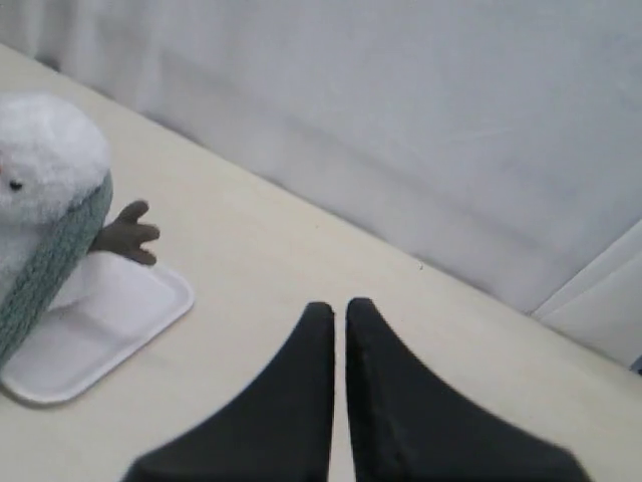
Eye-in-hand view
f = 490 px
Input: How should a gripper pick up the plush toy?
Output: Grip it gently around its soft body rather than pulling on its thin arm.
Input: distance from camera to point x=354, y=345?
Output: It's roughly 9.4 centimeters from the lens.
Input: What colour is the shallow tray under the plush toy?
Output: White
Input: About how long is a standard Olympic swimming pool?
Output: A standard Olympic swimming pool is 50 metres long.
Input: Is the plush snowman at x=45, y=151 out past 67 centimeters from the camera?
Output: no
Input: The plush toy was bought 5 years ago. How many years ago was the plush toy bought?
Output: 5 years ago
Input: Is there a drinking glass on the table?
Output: No, there is no drinking glass in view.
